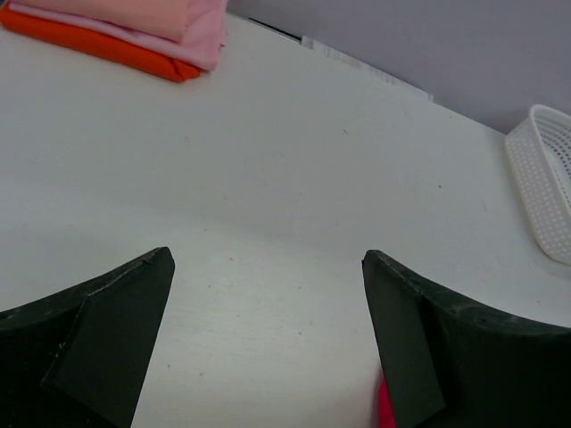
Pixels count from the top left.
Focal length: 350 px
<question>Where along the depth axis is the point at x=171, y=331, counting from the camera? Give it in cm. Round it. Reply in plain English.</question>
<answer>Maybe 37 cm.</answer>
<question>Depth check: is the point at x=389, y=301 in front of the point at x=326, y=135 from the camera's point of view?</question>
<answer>Yes.</answer>
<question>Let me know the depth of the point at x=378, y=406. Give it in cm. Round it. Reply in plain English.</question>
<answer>The point at x=378, y=406 sits about 43 cm away.</answer>
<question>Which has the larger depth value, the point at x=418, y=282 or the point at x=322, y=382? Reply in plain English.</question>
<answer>The point at x=322, y=382 is the farther one.</answer>
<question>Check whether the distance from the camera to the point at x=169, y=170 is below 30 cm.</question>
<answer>No.</answer>
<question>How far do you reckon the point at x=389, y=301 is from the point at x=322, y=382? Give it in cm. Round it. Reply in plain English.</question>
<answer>Close to 34 cm.</answer>
